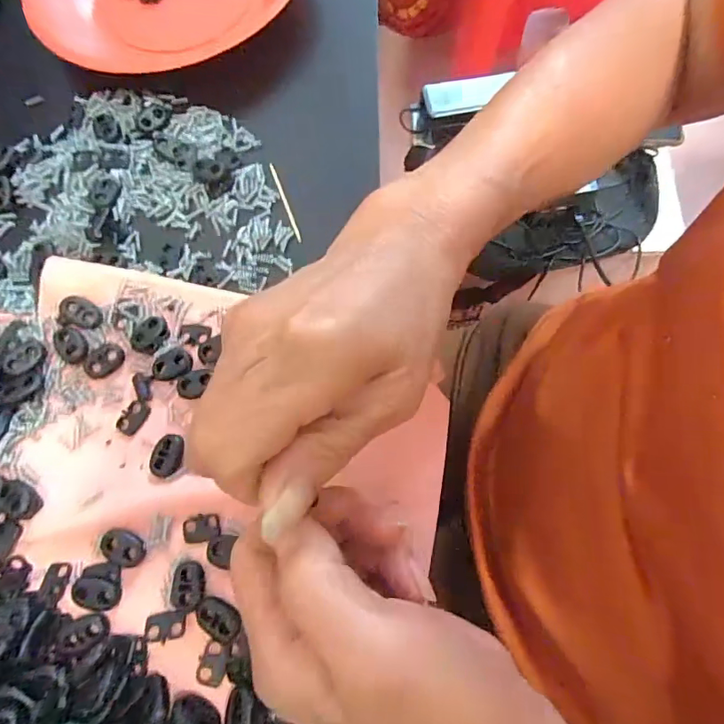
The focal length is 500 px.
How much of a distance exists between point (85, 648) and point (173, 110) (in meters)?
0.31

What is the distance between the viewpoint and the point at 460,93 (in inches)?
24.52

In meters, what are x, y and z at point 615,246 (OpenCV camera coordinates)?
(0.293, -0.134, 0.573)

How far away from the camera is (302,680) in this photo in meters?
0.14

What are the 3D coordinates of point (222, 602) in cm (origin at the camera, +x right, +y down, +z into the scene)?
(-6.4, 11.0, 22.6)

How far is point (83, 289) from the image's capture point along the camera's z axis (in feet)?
0.90

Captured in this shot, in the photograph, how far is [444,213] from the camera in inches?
7.61

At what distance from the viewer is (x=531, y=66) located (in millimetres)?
244

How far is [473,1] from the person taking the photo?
1.31 metres

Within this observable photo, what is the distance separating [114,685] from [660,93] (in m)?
0.38

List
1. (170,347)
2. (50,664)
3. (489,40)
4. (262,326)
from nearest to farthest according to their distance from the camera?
1. (262,326)
2. (50,664)
3. (170,347)
4. (489,40)

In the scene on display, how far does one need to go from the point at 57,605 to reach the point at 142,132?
27.5 cm

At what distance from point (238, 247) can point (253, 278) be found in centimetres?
2.2

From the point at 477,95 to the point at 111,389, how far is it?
571mm

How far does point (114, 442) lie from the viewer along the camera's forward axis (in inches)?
10.20

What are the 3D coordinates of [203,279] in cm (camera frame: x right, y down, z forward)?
(-9.1, -4.8, 28.6)

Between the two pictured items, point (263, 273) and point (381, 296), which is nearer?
point (381, 296)

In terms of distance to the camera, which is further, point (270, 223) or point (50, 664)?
point (270, 223)

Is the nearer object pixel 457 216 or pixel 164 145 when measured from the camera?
pixel 457 216

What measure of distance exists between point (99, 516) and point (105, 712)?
82mm

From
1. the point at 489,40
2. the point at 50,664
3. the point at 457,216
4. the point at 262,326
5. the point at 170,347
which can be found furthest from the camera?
the point at 489,40

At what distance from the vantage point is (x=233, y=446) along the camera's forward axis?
0.451ft

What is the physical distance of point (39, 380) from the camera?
25.7 centimetres
